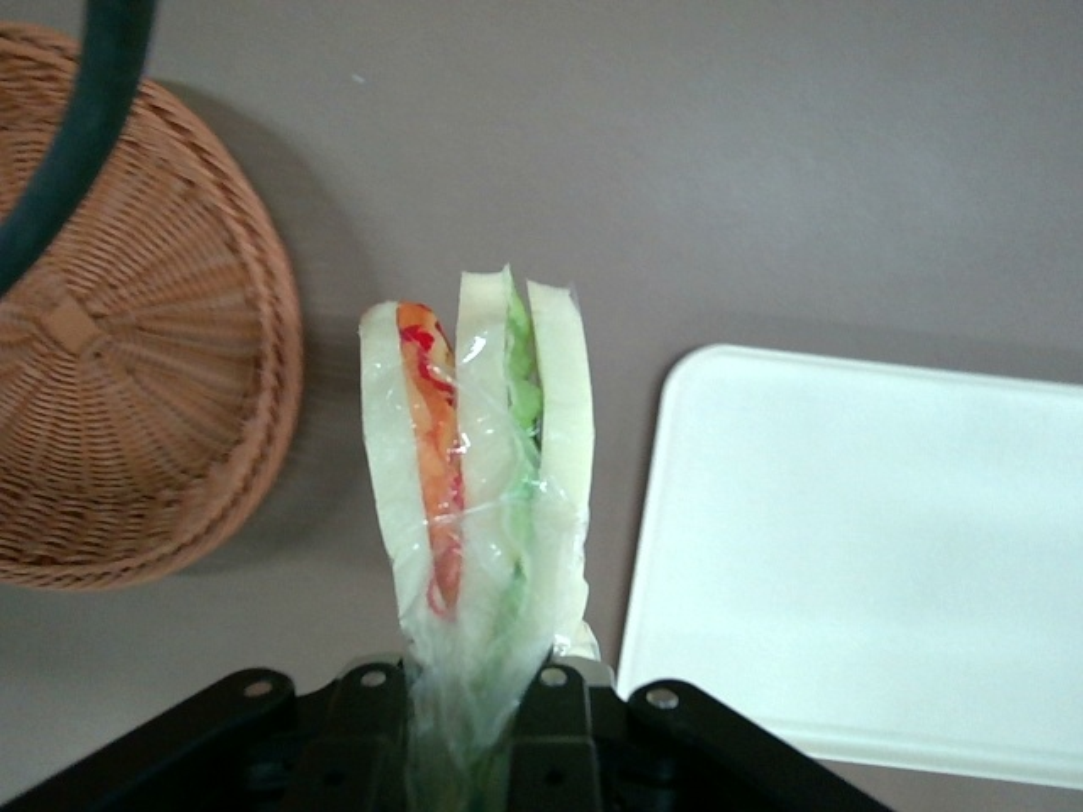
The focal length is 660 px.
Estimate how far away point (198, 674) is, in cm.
44.6
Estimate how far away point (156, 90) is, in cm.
30.6
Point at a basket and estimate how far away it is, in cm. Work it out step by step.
Position in the image: (126, 357)
Endpoints: (151, 82), (151, 579)
Size in pixels = 579 - 82 = 497 px
True size ≈ 25.9 cm
Distance = focal length × true size / size in pixels = 660 × 25.9 / 497 = 34.4 cm
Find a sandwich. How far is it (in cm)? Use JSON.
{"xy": [478, 493], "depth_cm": 13.4}
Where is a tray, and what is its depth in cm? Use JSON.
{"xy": [862, 542], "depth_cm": 40.6}
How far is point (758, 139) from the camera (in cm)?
35.6
